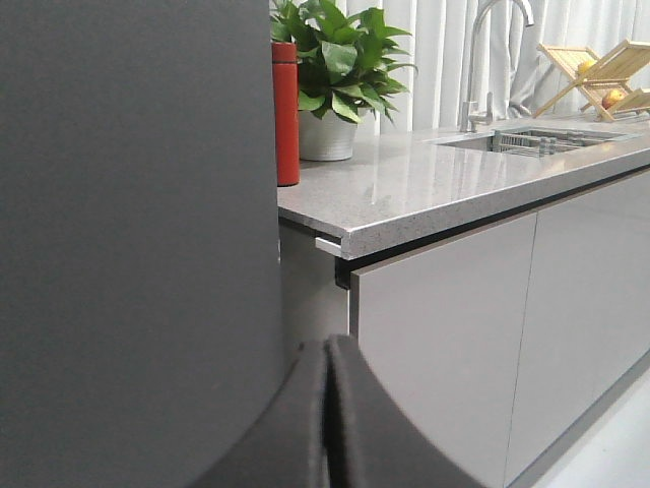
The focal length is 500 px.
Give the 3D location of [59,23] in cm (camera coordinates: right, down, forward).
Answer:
(-18.9, -14.7, 35.2)

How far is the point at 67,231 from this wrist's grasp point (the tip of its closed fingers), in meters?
0.344

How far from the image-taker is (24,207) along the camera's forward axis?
0.366m

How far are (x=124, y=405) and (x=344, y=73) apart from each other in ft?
2.390

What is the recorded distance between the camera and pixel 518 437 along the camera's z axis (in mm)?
1164

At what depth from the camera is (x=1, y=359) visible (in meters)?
0.383

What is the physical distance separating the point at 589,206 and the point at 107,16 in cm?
106.4

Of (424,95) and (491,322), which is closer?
(491,322)

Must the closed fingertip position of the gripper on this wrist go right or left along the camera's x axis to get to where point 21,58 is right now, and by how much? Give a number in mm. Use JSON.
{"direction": "left", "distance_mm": 209}

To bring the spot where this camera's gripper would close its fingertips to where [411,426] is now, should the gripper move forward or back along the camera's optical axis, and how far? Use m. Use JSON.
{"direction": "back", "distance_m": 0.039}

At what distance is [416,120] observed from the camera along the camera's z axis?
1704mm

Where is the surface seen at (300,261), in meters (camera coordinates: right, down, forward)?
(-0.044, 0.043, 0.754)

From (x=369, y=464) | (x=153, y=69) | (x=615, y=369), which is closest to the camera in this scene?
(x=369, y=464)

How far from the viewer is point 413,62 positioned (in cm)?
163.5

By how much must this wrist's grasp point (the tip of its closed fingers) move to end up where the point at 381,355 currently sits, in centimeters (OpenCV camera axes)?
(7.8, 15.1, 63.1)

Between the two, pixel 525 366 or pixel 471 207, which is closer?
pixel 471 207

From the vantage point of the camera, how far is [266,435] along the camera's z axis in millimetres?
74

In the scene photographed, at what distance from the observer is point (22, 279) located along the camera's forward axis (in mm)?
378

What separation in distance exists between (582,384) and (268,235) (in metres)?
1.200

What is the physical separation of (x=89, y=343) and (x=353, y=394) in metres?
0.409

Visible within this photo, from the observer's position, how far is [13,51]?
1.100 ft

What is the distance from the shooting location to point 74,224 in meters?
0.394

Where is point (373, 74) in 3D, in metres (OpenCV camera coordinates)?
(0.096, -0.345, 1.085)

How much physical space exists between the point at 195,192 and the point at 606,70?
2.072m

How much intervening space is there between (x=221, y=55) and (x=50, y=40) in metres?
0.138

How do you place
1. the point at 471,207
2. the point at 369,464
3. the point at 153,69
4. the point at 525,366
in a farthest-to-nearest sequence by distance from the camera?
the point at 525,366 → the point at 471,207 → the point at 153,69 → the point at 369,464

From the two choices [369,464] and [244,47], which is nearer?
[369,464]
